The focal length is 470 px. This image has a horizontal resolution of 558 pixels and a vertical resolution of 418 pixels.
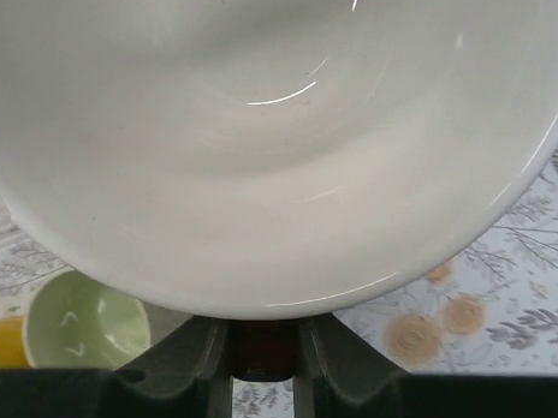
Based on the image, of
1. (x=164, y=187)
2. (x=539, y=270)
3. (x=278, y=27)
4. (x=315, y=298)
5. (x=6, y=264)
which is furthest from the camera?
(x=6, y=264)

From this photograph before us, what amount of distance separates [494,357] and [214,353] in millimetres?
309

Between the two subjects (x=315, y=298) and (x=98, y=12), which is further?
(x=98, y=12)

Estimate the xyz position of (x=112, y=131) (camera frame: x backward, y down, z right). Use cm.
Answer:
(-11.9, -1.9, -4.2)

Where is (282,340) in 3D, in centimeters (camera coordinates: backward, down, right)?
(-11.5, 3.2, 0.1)

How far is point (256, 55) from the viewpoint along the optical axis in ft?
0.466

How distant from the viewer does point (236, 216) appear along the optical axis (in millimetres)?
119

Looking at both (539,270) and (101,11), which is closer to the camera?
(101,11)

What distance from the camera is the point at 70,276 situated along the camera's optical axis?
0.300 meters

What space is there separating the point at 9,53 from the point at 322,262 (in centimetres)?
8.2

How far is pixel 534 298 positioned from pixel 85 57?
334mm

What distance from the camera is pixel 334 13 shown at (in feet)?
0.458

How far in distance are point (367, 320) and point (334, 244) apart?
0.76 inches

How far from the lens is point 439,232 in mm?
97

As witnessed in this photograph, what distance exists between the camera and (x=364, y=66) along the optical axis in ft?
0.451

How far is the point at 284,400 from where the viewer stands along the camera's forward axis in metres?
0.357

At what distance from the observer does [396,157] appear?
4.68 inches

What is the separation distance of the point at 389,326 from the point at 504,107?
5.2 centimetres

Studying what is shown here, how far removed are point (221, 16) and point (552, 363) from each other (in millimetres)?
332

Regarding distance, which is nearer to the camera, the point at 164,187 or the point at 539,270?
the point at 164,187

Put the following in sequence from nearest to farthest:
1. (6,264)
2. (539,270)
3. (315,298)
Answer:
(315,298) → (539,270) → (6,264)

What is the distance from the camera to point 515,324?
33.7 centimetres

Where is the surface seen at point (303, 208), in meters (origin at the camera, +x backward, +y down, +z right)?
(-0.120, 0.000, 0.006)
